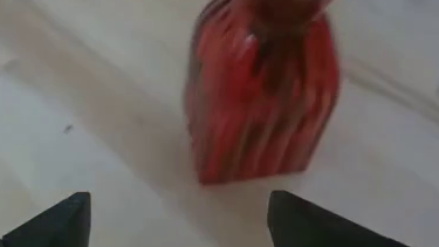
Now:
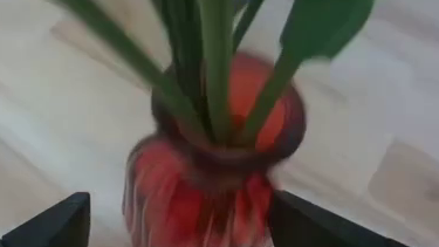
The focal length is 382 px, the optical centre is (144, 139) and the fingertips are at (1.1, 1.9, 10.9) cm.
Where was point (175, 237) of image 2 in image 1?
[229, 102]
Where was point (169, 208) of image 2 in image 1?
[227, 70]
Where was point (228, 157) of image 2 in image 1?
out of view
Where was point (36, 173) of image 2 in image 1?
[102, 62]
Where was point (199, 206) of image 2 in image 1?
[256, 60]
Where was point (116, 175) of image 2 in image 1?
[175, 63]
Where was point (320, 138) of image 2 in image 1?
[390, 40]
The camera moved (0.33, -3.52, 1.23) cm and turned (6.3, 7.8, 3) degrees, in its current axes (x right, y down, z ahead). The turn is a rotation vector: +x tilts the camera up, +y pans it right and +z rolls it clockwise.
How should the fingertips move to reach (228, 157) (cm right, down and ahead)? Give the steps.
Match in image 1: out of view, so can't triangulate
Depth ≈ 9.4 cm
Right of the camera = (x − centre x) × depth / focal length = (228 − 144) × 9.4 / 382 = 2.1 cm
Down from the camera = (y − centre y) × depth / focal length = (157 − 139) × 9.4 / 382 = 0.4 cm
Offset = (right, down, depth) − fingertips = (2.1, 0.4, 9.4) − (1.1, 1.9, 10.9) = (1.0, -1.5, -1.5) cm
Would closing now pinch that exact spot? no
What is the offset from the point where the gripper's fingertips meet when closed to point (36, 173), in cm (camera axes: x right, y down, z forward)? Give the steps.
Match in image 1: (102, 62)
Lens distortion: small
Corrected for the turn = (102, 62) rotated by (-6.3, -7.8, -3) degrees = (46, 107)
Disparity in y = 107 − 173 = -66 px
Pixels from centre = 107 − 139 = -32 px
Depth = (focal length × move down − pixels from centre × move ahead) / disparity = (382 × (-3.52) − (-32) × 1.23) / (-66) = (-1344.64 − (-39.36)) / (-66) = -1305.28 / (-66) = 19.8 cm
Right of the camera = (x − centre x) × depth / focal length = (36 − 144) × 19.8 / 382 = -5.6 cm
Down from the camera = (y − centre y) × depth / focal length = (173 − 139) × 19.8 / 382 = 1.8 cm
Offset = (right, down, depth) − fingertips = (-5.6, 1.8, 19.8) − (1.1, 1.9, 10.9) = (-6.7, -0.1, 8.9) cm
Would closing now pinch that exact spot? no
